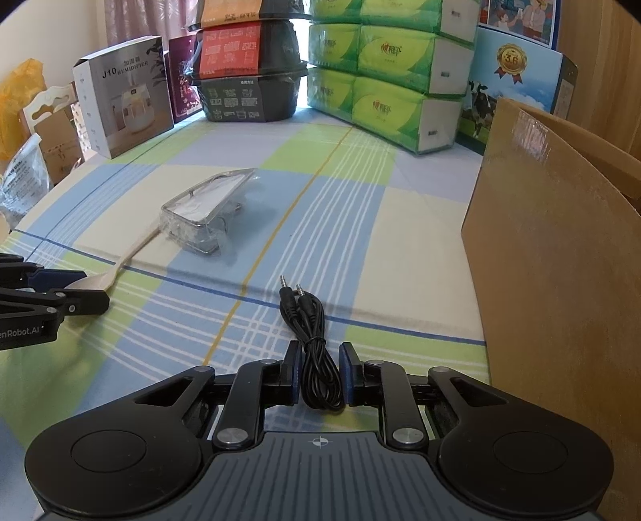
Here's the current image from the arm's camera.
Tell me how far it is between pixel column 136, row 286 and the cardboard box near column 561, row 261. No need to be exact. Best guess: 10 inches.
At what distance from the camera does the cardboard box near column 561, row 261 appear? No need to be exact. That's 4 inches.
What's the depth of pixel column 262, row 118 in this frame? No need to be exact. Roughly 17 inches from the viewpoint.
What is the distance between the camera and pixel column 209, row 170? No need to be exact. It's about 13 inches away.
What is the distance between the camera and pixel column 136, row 286? No need to be exact. 8 inches, roughly.
Give me the range from the camera to pixel column 224, row 272. No need to be exact. Its depth is about 8 inches.
Not the pixel distance, the real one: how far is pixel column 372, row 242 from pixel column 262, row 118? No need to be exact. Just about 13 inches.
Compute the depth of pixel column 385, row 309 in camera coordinates. No need to be exact. The depth is 8 inches.
